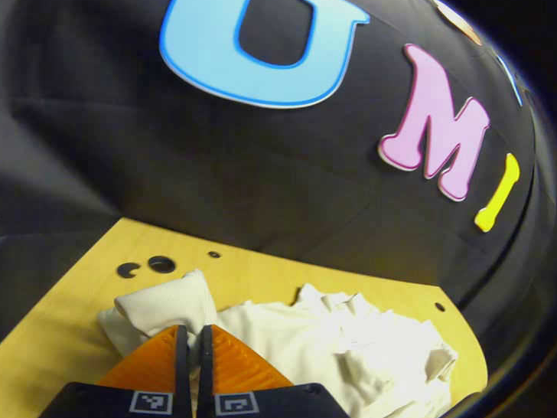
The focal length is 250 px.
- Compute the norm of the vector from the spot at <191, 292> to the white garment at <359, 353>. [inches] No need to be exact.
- ~12 in
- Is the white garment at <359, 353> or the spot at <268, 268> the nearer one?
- the white garment at <359, 353>
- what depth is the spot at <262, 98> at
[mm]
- ~345 mm
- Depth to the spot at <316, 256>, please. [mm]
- ~591 mm
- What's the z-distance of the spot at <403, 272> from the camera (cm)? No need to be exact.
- ~68 cm
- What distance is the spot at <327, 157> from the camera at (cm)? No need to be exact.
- ~43 cm
